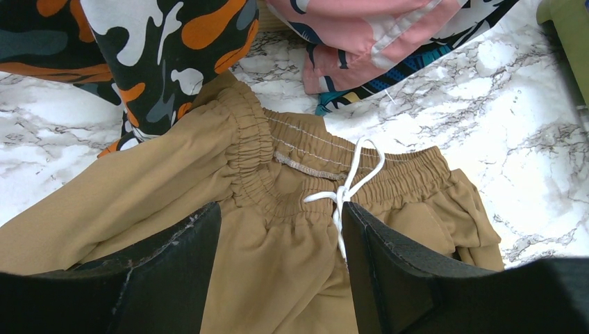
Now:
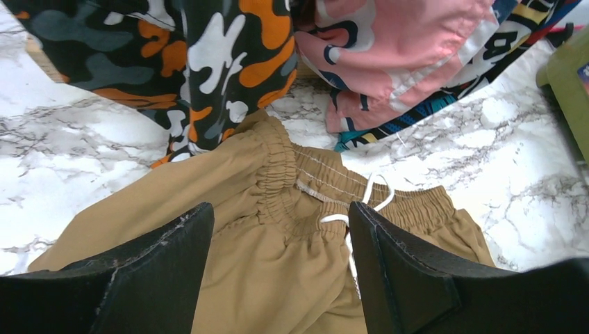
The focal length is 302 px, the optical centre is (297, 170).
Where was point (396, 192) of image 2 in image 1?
[386, 156]
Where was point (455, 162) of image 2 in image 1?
[449, 117]
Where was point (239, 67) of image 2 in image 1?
[178, 24]
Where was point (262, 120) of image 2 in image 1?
[229, 86]
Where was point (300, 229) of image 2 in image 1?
[282, 209]
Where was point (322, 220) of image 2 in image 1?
[305, 200]
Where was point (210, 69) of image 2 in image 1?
[124, 31]
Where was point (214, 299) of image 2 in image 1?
hidden
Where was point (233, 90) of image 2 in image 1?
[176, 55]
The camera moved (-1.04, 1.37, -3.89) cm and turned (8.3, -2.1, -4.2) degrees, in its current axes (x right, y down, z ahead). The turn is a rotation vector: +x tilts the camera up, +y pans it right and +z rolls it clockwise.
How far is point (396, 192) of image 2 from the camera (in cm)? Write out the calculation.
Same point in image 1: (386, 156)
Lens distortion: small
Corrected for the turn = (386, 156) rotated by (-8.3, 2.1, 4.2) degrees = (398, 207)
Disparity in y = 207 - 192 = 15 px
Pixels from centre = 207 - 170 = 37 px
Depth = (focal length * move down - pixels from centre * move ahead) / disparity = (302 * 1.37 - 37 * (-3.89)) / 15 = (413.74 - (-143.93)) / 15 = 557.67 / 15 = 37.2 cm
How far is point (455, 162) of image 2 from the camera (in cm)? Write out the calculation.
Same point in image 1: (449, 117)
Lens distortion: small
Corrected for the turn = (449, 117) rotated by (-8.3, 2.1, 4.2) degrees = (463, 172)
Disparity in y = 172 - 162 = 10 px
Pixels from centre = 172 - 170 = 2 px
Depth = (focal length * move down - pixels from centre * move ahead) / disparity = (302 * 1.37 - 2 * (-3.89)) / 10 = (413.74 - (-7.78)) / 10 = 421.52 / 10 = 42.2 cm
